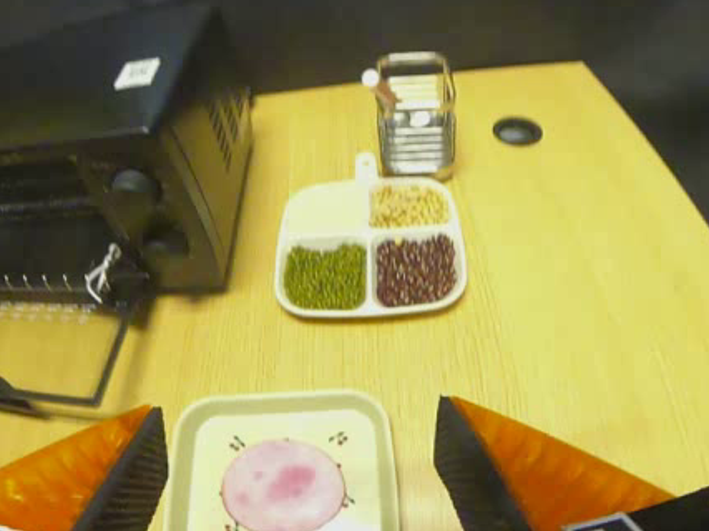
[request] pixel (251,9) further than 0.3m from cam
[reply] Yes.
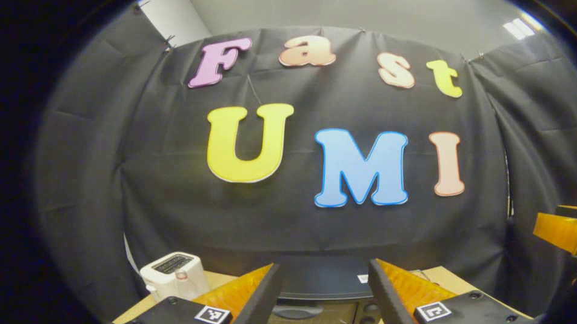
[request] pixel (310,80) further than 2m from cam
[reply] No.
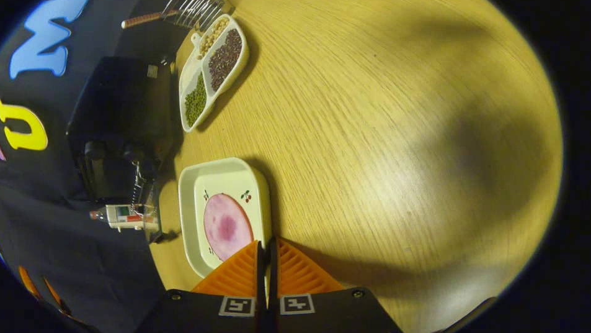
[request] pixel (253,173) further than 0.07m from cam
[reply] Yes.
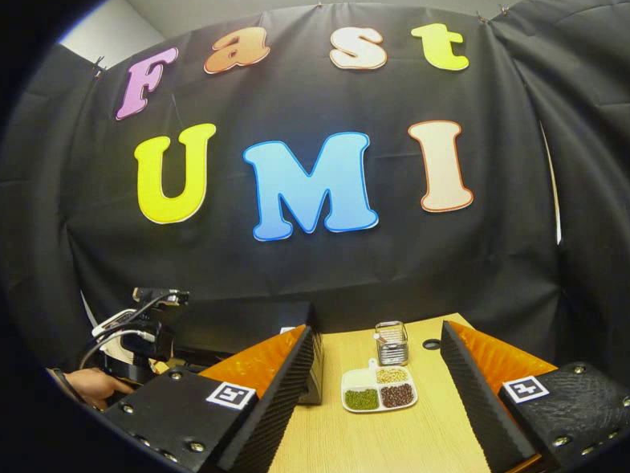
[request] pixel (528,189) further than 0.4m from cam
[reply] Yes.
